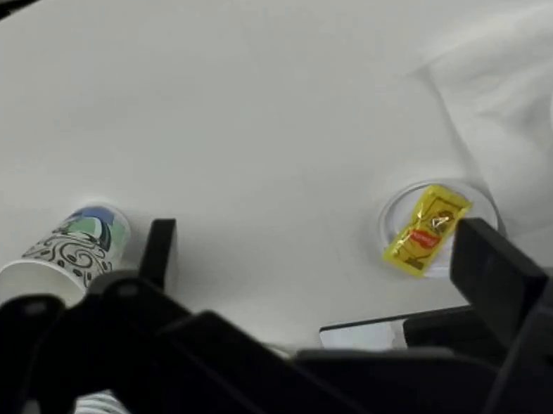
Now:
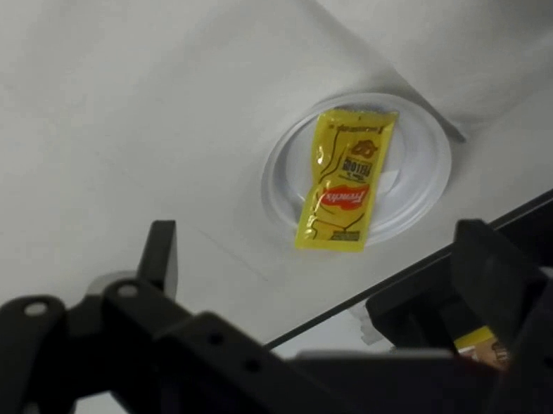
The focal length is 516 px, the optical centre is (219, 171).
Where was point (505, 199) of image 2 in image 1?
hidden
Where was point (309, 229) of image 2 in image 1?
[395, 250]
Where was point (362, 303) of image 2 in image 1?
[401, 321]
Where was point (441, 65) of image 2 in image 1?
[508, 185]
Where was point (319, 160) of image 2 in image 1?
[417, 212]
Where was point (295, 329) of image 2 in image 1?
[348, 323]
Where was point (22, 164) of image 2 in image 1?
[256, 146]
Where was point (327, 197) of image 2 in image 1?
[414, 234]
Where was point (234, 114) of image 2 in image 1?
[383, 166]
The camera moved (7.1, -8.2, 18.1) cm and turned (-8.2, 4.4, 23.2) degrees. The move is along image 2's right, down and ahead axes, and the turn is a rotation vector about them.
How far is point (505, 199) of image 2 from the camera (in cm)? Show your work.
In image 1: hidden, so can't triangulate
Estimated depth ~ 29.0 cm
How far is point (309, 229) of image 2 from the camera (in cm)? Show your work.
In image 1: (395, 250)
Lens distortion: small
With the camera's turn undone = (395, 250) rotated by (8.2, -4.4, -23.2) degrees = (354, 111)
Parallax in y = 111 - 229 = -118 px
Pixels from centre = 111 - 171 = -60 px
Depth = (focal length * move down - pixels from centre * move ahead) / parallax = (516 * (-8.2) - (-60) * 18.1) / (-118) = (-4231.2 - (-1086)) / (-118) = -3145.2 / (-118) = 26.7 cm
